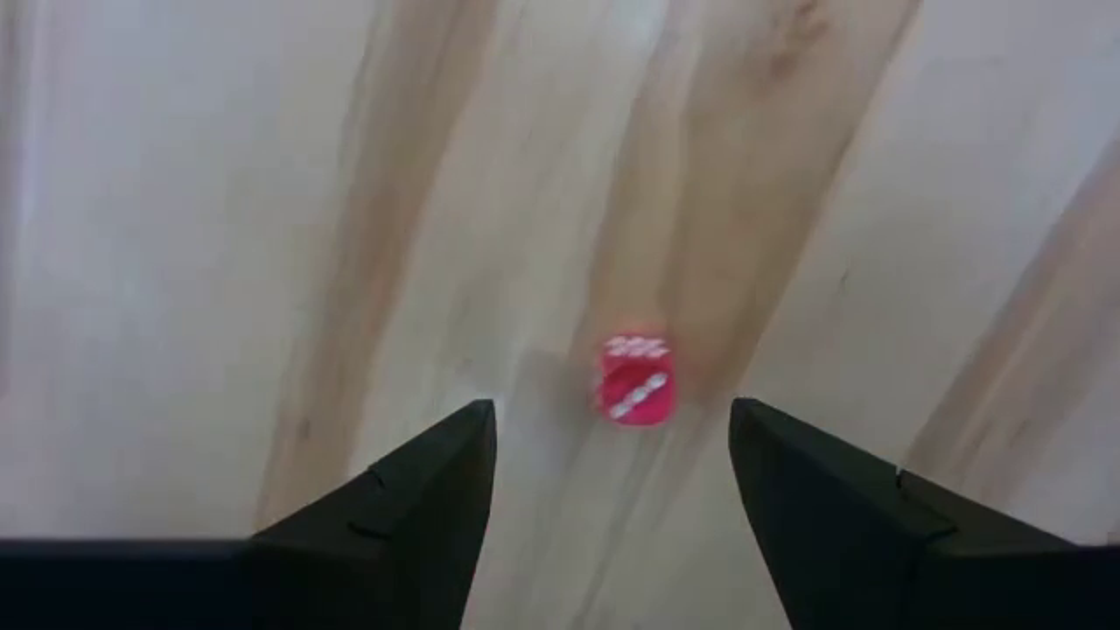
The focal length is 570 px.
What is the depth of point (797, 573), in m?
0.083
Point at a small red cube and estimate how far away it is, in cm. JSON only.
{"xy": [639, 378], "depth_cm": 11.2}
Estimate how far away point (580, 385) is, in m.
0.119
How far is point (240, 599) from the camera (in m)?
0.035
